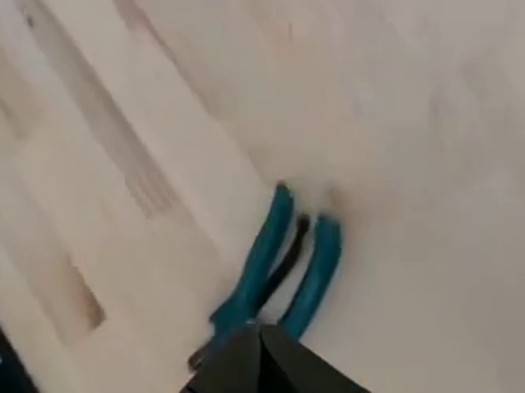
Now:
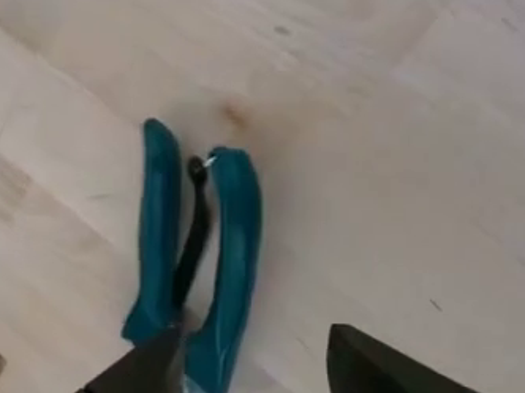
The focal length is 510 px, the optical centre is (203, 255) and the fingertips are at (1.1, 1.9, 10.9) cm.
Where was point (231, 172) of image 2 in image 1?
[326, 236]
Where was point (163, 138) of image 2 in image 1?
[287, 196]
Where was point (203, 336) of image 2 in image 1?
[274, 332]
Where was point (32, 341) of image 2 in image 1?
[133, 309]
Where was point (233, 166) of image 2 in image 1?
[328, 232]
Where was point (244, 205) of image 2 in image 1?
[327, 259]
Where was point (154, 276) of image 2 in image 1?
[248, 285]
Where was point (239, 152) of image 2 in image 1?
[336, 221]
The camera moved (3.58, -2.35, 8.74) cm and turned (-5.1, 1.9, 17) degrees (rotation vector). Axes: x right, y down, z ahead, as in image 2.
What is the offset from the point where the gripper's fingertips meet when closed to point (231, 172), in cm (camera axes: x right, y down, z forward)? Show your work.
Same point in image 1: (326, 236)
Lens distortion: small
Without the rotation = (326, 236) rotated by (5.1, -1.9, -17) degrees = (292, 158)
Parallax in x = 292 - 231 = 61 px
Pixels from centre = 292 - 203 = 89 px
Depth = (focal length × move right - pixels from centre × move ahead) / parallax = (510 × 3.58 - 89 × 8.74) / 61 = (1825.8 - 777.86) / 61 = 1047.94 / 61 = 17.2 cm
Right of the camera = (x - centre x) × depth / focal length = (231 - 203) × 17.2 / 510 = 0.9 cm
Down from the camera = (y - centre y) × depth / focal length = (172 - 255) × 17.2 / 510 = -2.8 cm
Offset = (right, down, depth) - fingertips = (0.9, -2.8, 17.2) - (1.1, 1.9, 10.9) = (-0.2, -4.7, 6.3) cm
Between the fingers? no
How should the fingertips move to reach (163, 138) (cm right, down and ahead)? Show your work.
Same point in image 1: (287, 196)
Lens distortion: small
Without the rotation = (287, 196) rotated by (5.1, -1.9, -17) degrees = (243, 130)
Parallax in x = 243 - 163 = 80 px
Pixels from centre = 243 - 203 = 40 px
Depth = (focal length × move right - pixels from centre × move ahead) / parallax = (510 × 3.58 - 40 × 8.74) / 80 = (1825.8 - 349.6) / 80 = 1476.2 / 80 = 18.5 cm
Right of the camera = (x - centre x) × depth / focal length = (163 - 203) × 18.5 / 510 = -1.5 cm
Down from the camera = (y - centre y) × depth / focal length = (138 - 255) × 18.5 / 510 = -4.2 cm
Offset = (right, down, depth) - fingertips = (-1.5, -4.2, 18.5) - (1.1, 1.9, 10.9) = (-2.6, -6.1, 7.6) cm
Between the fingers? no
